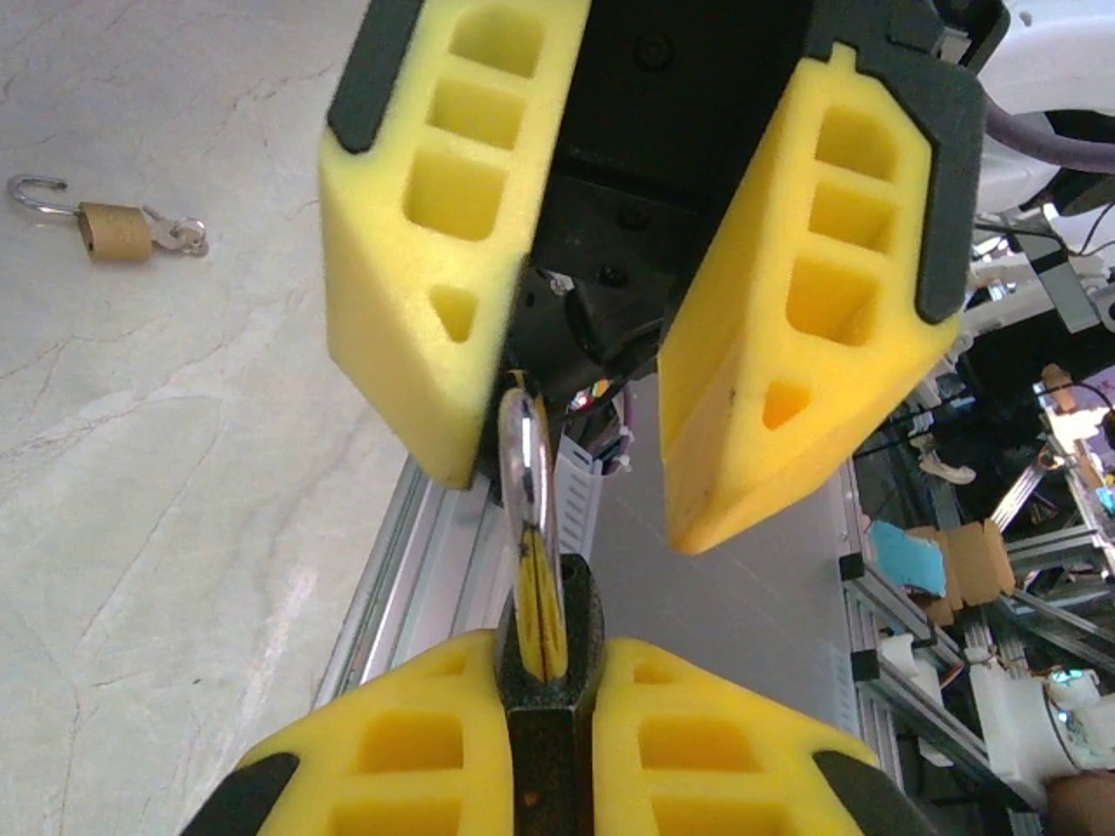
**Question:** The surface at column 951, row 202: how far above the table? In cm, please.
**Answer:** 28.8 cm

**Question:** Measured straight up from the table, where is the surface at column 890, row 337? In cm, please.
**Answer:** 27.8 cm

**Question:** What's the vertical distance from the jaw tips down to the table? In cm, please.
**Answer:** 22.5 cm

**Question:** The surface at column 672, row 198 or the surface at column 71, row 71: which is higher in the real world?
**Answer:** the surface at column 672, row 198

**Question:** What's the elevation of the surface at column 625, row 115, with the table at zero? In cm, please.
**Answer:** 25.1 cm

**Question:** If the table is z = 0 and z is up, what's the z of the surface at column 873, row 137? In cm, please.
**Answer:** 28.4 cm

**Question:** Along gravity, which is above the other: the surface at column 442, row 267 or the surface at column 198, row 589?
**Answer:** the surface at column 442, row 267

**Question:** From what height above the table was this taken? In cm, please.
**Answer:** 29.4 cm

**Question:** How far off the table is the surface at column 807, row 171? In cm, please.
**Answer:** 27.8 cm

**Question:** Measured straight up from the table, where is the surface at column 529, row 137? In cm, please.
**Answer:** 25.8 cm

